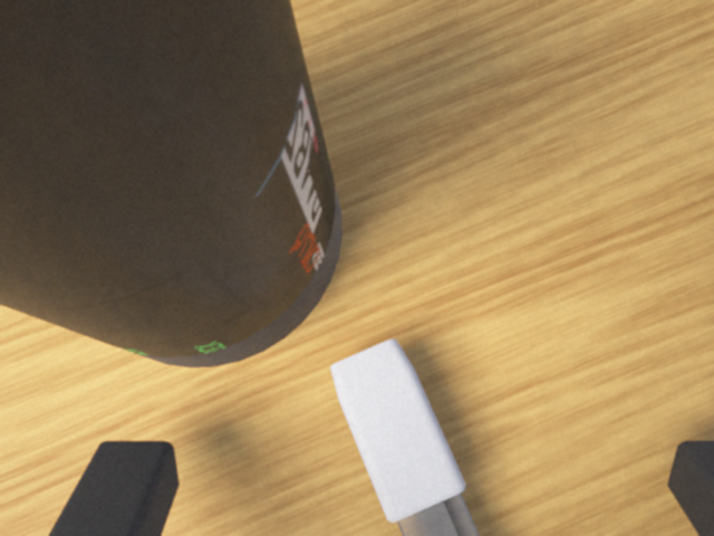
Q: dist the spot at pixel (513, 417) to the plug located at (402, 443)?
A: Around 0.026 metres.
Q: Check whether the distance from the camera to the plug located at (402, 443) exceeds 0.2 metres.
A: No.
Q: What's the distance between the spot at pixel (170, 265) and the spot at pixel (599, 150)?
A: Around 0.098 metres.
